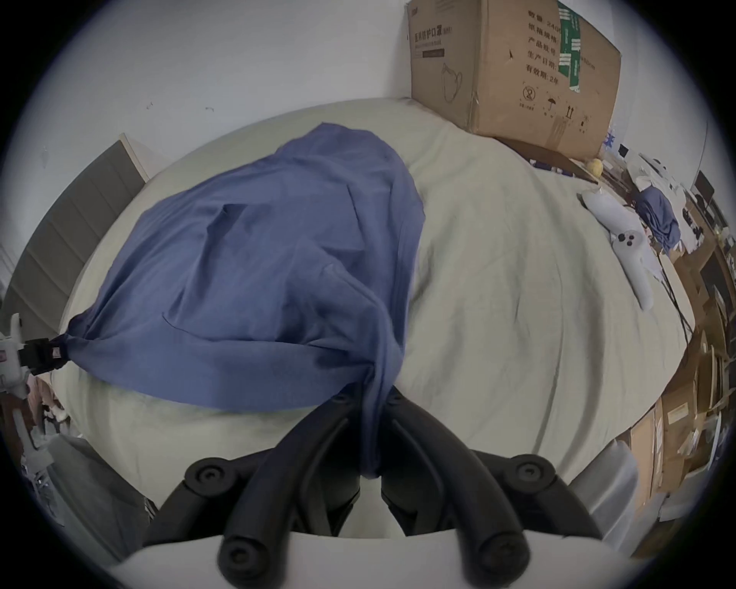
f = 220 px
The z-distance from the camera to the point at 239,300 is 0.16 meters.
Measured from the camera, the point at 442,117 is 0.47 meters away.
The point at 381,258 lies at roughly 0.17 meters from the camera.
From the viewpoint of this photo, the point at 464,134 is 0.37 meters away.
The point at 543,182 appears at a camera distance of 0.26 meters.
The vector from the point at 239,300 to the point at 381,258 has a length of 0.12 meters.
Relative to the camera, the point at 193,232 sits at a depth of 0.22 meters.
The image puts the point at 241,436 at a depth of 0.12 meters.
